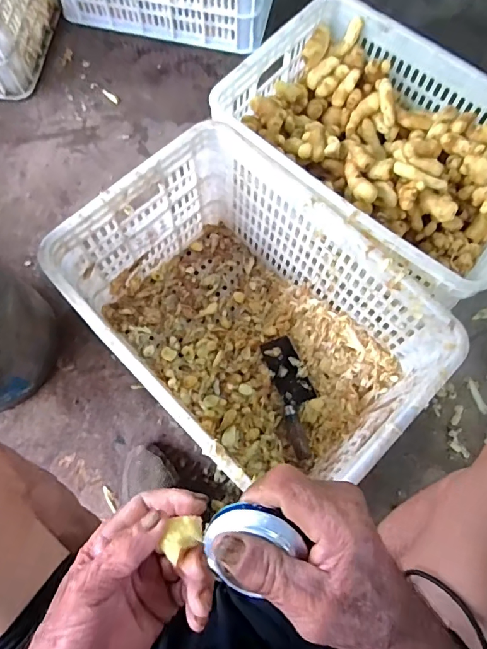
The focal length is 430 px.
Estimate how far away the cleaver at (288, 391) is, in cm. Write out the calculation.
Edge pixels: (272, 339), (309, 458)
Actual span ≈ 22.7 cm
Span in the image = √((309 - 272)² + (458 - 339)²) = 125 px
Distance = focal length · actual span / span in the image = 430 · 22.7 / 125 = 78.1 cm
